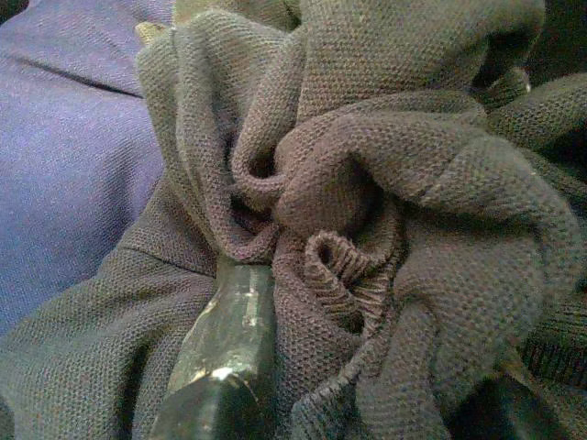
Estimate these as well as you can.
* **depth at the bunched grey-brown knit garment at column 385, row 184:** 6 cm
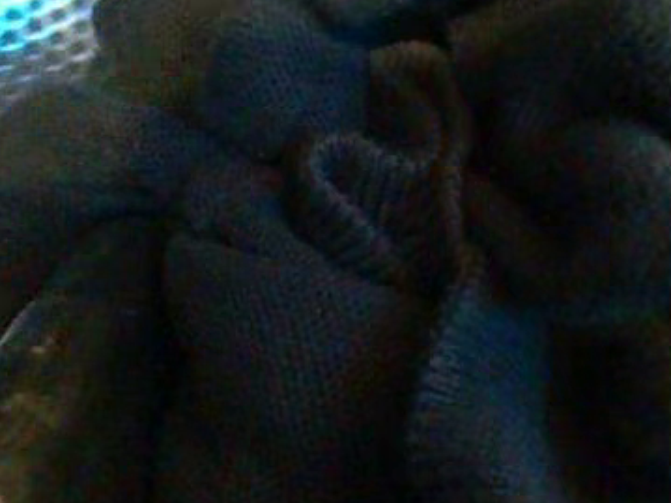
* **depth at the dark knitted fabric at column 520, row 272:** 6 cm
